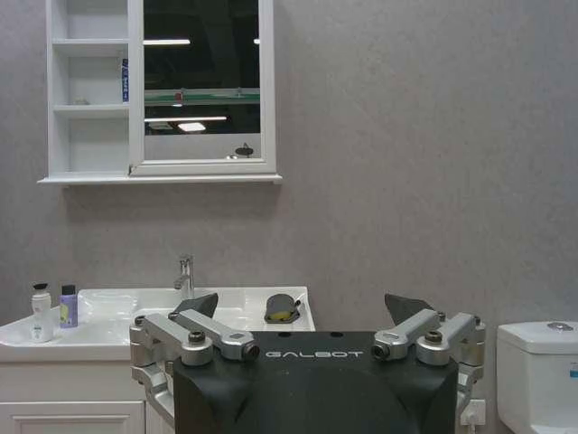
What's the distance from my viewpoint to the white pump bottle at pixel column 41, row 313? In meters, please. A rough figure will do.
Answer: ~0.9 metres
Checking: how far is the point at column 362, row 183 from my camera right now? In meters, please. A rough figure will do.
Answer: ~1.3 metres
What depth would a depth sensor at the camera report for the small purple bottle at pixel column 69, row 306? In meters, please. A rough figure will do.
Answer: ~1.0 metres
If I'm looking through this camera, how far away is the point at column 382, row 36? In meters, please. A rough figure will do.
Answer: ~1.2 metres
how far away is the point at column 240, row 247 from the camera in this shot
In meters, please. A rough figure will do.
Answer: ~1.3 metres
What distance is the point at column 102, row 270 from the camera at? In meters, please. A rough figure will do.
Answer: ~1.2 metres
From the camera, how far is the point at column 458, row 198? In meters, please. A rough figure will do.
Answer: ~1.3 metres
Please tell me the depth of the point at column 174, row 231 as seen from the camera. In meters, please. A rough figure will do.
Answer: ~1.2 metres
